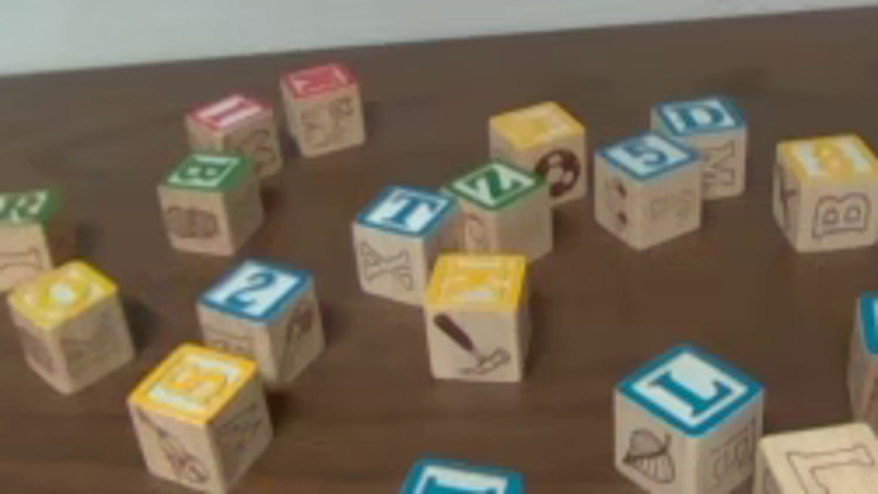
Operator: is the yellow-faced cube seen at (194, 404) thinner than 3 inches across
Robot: yes
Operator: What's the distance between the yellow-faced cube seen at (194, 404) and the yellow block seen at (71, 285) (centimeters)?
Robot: 8.6 centimeters
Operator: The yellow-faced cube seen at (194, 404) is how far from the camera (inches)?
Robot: 13.2 inches
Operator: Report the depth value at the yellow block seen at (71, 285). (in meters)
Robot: 0.396 meters
